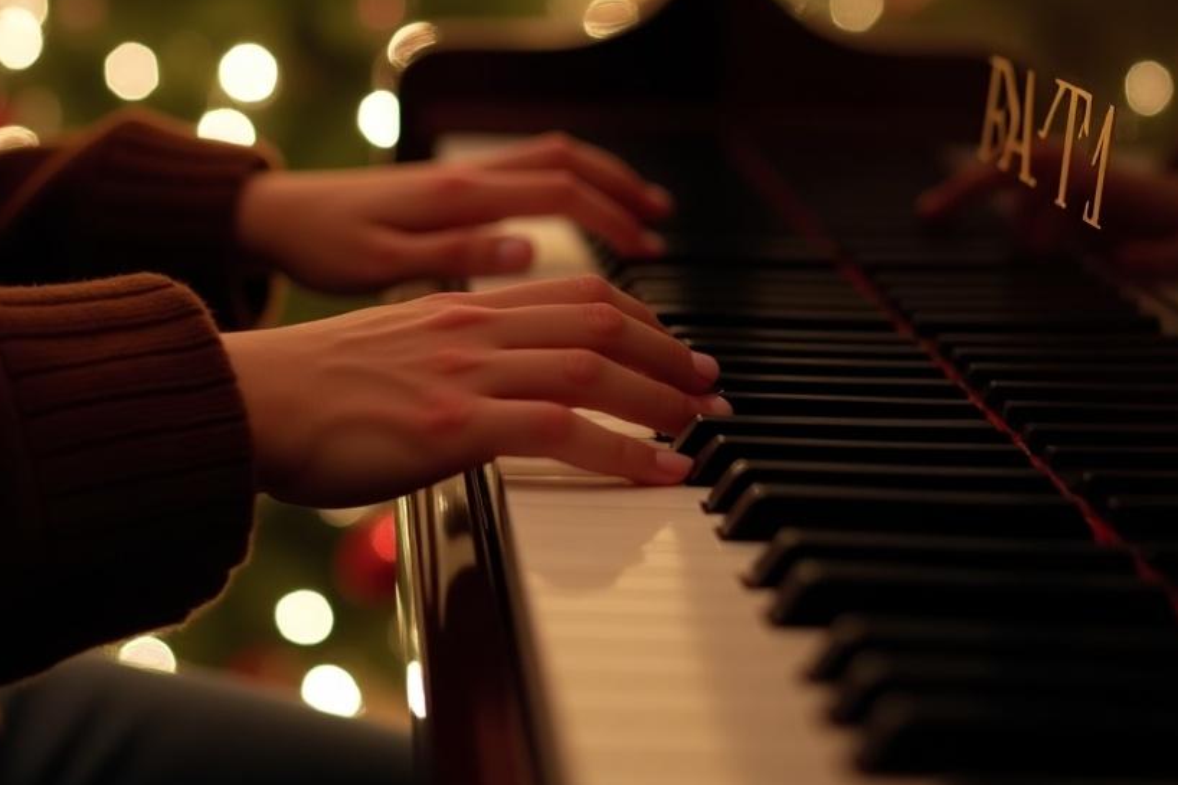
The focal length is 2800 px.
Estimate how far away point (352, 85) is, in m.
1.999
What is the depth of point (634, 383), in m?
0.826
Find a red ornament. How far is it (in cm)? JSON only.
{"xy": [367, 561], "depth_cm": 191.3}
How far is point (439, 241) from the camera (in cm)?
108.0
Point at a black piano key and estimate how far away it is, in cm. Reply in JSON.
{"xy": [964, 595], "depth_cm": 70.5}
